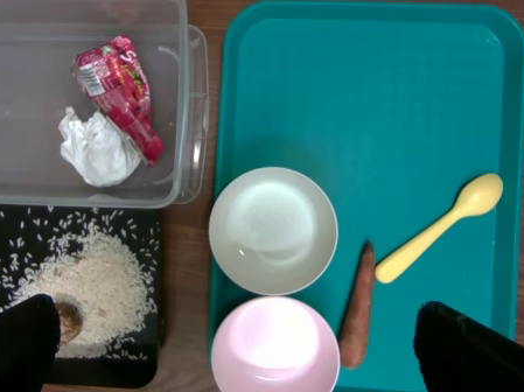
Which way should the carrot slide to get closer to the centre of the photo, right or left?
left
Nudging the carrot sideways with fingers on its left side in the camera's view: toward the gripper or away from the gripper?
away from the gripper
